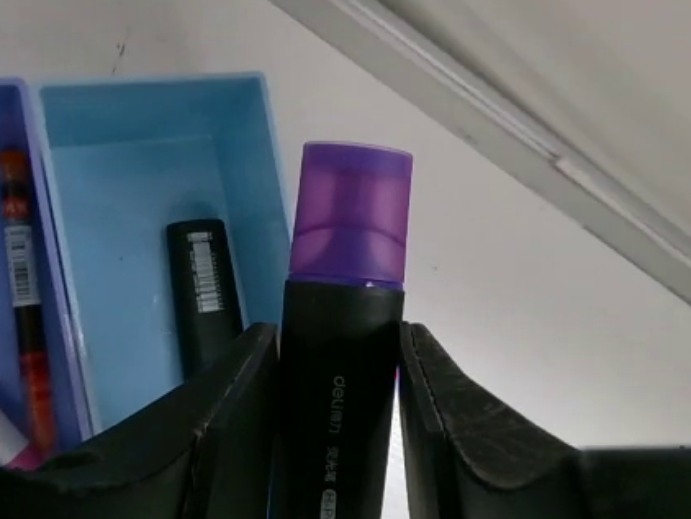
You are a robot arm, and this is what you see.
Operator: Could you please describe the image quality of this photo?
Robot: The photo is somewhat soft and grainy, with the dark areas showing little detail.
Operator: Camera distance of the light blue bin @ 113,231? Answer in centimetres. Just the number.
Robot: 26.1
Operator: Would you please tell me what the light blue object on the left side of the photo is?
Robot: It is an open, light blue plastic bin.
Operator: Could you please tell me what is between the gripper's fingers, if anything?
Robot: The gripper's fingers have a black marker with a purple cap between them.
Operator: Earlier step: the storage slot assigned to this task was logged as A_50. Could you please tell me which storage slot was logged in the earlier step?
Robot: The storage slot logged in the earlier step was A_50.
